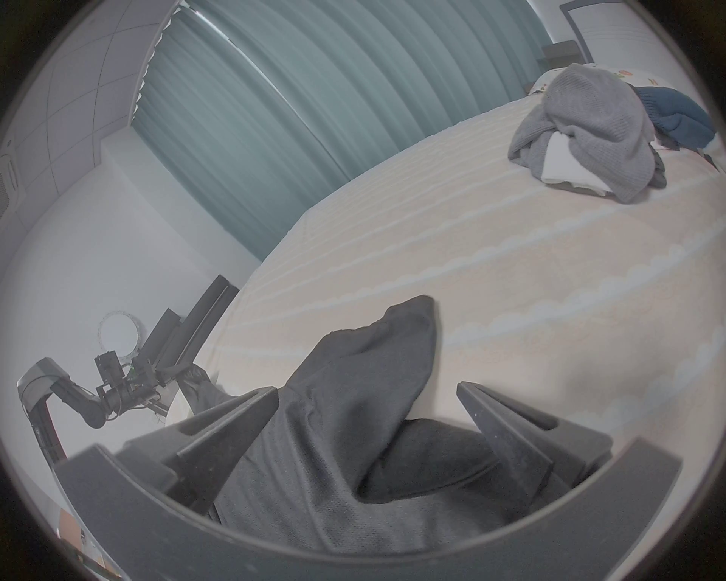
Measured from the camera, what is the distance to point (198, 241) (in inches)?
67.14

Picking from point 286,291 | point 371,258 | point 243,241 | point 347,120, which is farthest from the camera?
point 243,241

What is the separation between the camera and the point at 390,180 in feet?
1.857

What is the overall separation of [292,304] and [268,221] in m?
1.810

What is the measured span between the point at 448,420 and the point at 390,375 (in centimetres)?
5.0

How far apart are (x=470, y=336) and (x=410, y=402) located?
62mm

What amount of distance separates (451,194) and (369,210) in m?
0.234

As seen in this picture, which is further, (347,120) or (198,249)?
(198,249)

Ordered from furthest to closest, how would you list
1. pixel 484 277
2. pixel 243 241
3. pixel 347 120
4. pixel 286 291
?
pixel 243 241
pixel 347 120
pixel 286 291
pixel 484 277

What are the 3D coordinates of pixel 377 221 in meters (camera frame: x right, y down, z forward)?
(0.031, -0.140, 0.385)

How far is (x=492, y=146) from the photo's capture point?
0.318 metres

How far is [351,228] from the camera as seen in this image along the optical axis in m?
0.451

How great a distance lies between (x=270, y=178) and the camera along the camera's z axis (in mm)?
1437

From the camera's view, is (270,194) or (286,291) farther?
(270,194)

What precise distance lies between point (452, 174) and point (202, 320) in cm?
226.3

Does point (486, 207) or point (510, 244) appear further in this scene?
point (486, 207)

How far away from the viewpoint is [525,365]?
0.092 meters

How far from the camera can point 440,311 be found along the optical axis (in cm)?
15.7

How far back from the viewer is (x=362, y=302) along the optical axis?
0.769 ft

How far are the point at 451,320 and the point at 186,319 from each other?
225.6 centimetres

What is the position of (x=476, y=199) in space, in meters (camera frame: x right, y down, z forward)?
(0.156, -0.124, 0.229)

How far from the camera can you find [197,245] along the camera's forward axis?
169.8 cm

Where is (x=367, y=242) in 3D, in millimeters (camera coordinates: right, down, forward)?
(9, -85, 342)
